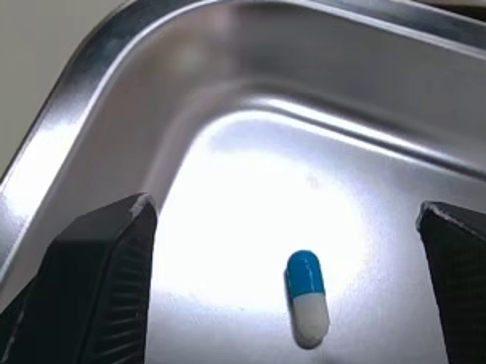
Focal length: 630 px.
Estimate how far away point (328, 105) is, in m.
0.158
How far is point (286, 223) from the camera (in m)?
0.146
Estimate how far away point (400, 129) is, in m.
0.158
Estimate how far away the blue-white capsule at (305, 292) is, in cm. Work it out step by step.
Actual span ≈ 2.0 cm
Edges: (299, 252), (315, 346)
Span in the image = √((315 - 299)² + (346 - 252)²) = 95 px
Depth = focal length × actual span / span in the image = 630 × 2.0 / 95 = 13.3 cm
